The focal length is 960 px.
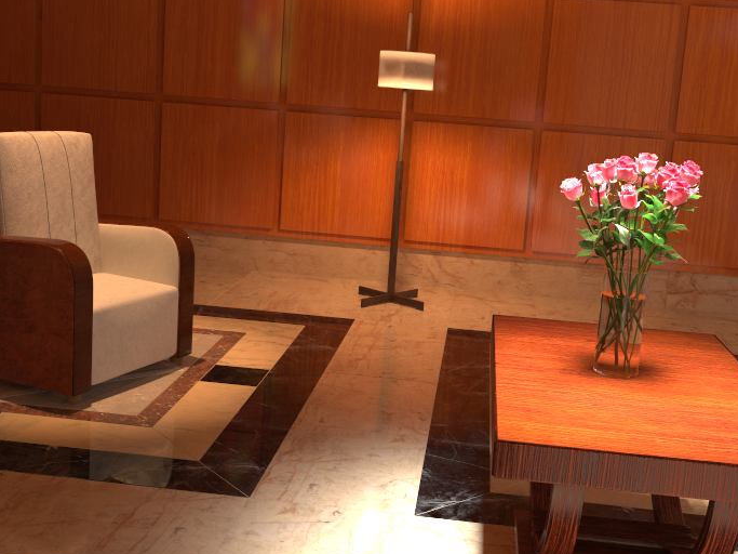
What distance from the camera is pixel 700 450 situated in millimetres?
2051

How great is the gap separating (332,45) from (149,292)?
2.55 meters

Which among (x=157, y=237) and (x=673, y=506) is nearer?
(x=673, y=506)

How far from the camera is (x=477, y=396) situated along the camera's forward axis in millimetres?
4018

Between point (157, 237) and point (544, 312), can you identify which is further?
point (544, 312)

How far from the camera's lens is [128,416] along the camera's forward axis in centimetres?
355

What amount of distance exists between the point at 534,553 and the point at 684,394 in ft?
1.90

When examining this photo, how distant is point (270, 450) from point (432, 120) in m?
3.13

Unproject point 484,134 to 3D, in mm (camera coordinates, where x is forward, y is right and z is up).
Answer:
(5872, 716, 879)

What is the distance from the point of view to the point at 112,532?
8.77ft

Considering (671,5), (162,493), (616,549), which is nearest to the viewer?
(616,549)

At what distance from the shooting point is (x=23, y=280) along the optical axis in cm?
360

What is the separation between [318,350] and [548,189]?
210cm

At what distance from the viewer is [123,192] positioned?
20.4ft

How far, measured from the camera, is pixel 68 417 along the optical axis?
3.50 meters

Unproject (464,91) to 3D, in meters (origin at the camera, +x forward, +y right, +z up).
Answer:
(5.84, 0.59, 1.14)

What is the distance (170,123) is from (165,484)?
3560 millimetres

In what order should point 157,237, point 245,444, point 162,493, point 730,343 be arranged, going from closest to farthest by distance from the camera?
point 162,493
point 245,444
point 157,237
point 730,343

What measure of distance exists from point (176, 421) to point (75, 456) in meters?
0.45

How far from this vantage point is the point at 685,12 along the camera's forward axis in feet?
18.4

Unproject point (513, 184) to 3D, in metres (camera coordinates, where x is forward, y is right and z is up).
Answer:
(5.91, 0.90, 0.57)

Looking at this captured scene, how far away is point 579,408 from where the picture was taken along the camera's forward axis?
2277 millimetres

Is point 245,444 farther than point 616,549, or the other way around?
point 245,444
